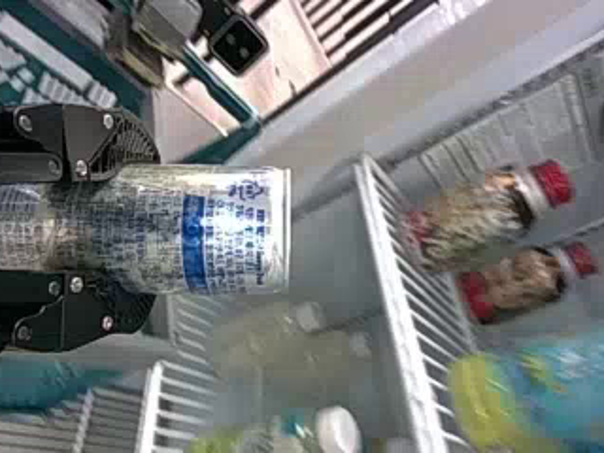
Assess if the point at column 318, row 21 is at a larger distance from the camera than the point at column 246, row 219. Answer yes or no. yes
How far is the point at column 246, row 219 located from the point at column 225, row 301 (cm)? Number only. 43
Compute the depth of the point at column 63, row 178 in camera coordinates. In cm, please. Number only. 13
